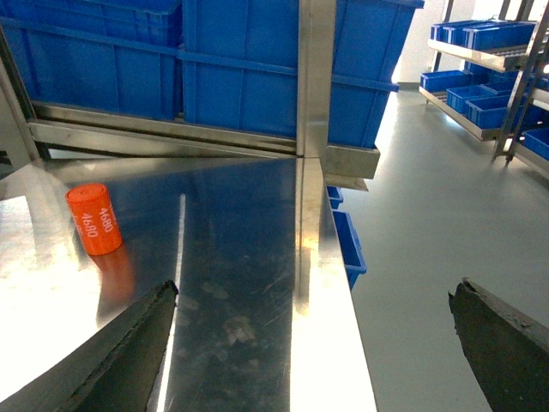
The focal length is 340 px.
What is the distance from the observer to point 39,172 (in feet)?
2.24

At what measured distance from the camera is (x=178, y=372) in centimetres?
30.7

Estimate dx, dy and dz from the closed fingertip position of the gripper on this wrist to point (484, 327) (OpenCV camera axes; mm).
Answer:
(41, 5, -18)

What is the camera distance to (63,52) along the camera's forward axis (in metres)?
0.77

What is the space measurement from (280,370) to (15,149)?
0.76 meters

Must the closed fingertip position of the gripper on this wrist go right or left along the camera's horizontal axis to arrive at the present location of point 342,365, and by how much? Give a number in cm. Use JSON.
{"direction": "right", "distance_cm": 4.8}

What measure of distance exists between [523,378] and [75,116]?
0.88 m

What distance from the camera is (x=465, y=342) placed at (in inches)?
3.57

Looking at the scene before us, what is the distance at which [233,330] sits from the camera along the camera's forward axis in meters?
0.35

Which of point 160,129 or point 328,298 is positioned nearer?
point 328,298

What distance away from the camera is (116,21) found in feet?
2.43

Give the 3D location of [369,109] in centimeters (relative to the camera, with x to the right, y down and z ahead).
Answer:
(20.0, -23.5, 76.9)

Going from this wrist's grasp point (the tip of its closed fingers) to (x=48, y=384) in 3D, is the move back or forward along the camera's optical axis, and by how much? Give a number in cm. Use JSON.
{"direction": "back", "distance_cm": 3.5}

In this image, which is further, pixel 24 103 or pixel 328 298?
pixel 24 103

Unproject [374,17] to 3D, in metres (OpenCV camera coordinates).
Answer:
(0.186, -0.386, 0.671)

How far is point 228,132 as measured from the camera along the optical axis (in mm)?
775

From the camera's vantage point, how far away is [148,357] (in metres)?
0.09

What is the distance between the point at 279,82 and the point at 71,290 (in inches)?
22.19

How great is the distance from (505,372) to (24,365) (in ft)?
1.24

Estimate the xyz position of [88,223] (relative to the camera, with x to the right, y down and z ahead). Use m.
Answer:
(-0.236, 0.012, 0.424)

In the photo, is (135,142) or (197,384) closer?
(197,384)

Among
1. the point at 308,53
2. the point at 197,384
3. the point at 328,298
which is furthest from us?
the point at 308,53

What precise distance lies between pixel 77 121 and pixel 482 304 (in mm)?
869

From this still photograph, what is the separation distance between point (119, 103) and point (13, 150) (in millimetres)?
244

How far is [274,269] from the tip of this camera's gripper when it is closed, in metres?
0.33

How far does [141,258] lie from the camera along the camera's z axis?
1.464 ft

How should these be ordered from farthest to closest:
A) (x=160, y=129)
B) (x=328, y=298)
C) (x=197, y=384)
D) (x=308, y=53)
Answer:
(x=160, y=129) → (x=308, y=53) → (x=328, y=298) → (x=197, y=384)
